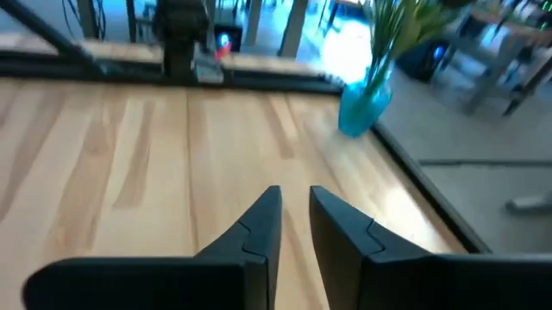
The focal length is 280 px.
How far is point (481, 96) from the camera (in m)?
2.77
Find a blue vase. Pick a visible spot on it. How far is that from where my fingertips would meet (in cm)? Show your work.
Where the fingertips would meet: at (302, 199), depth ≈ 10.9 cm
Blue vase: at (360, 107), depth ≈ 48.0 cm
Forward = object depth − fingertip depth = 48.0 − 10.9 = 37.1 cm
Right of the fingertips ≈ 13.7 cm
Down from the fingertips ≈ -9.5 cm
Distance = √(forward² + right² + down²) = √(37.1² + 13.7² + (-9.5)²) = 40.7 cm
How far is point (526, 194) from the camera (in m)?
1.97
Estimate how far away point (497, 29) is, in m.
2.80
